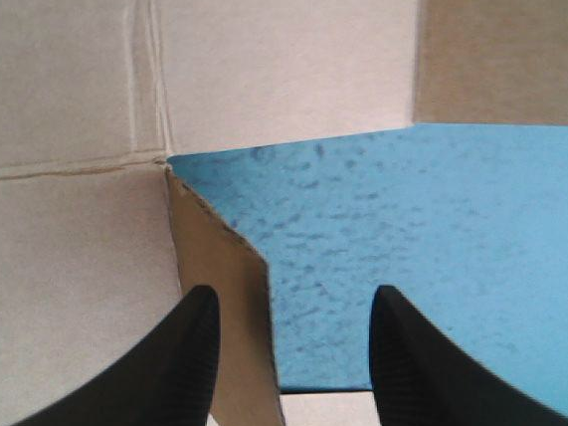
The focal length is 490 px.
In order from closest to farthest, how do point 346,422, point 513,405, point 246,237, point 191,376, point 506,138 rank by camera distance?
point 513,405 → point 191,376 → point 246,237 → point 506,138 → point 346,422

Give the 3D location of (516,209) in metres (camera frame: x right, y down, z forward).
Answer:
(0.117, -0.002, 0.248)

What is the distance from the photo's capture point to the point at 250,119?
0.188 meters

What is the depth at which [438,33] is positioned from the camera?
0.200 metres

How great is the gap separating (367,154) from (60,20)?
0.412 feet

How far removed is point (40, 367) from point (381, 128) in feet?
0.541

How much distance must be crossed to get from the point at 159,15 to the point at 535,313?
24.6cm

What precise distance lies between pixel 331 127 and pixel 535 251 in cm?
14.0

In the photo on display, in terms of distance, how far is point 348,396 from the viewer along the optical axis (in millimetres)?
254

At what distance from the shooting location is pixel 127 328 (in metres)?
0.201

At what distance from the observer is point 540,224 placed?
0.256 m

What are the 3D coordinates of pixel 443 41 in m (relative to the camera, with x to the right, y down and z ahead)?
(0.066, -0.071, 0.202)

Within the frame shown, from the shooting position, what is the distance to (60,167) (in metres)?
0.171

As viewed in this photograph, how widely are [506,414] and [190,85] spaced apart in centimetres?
14.5

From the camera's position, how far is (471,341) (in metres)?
0.269

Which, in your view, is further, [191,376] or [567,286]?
[567,286]

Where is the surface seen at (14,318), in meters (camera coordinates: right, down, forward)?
(-0.098, 0.038, 0.183)

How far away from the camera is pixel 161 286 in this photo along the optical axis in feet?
0.654

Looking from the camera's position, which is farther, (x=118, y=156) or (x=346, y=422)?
(x=346, y=422)

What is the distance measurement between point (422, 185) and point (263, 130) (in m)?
0.082

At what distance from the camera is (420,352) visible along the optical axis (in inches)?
3.47

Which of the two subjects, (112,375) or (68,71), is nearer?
(112,375)

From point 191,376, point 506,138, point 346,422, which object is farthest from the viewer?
point 346,422
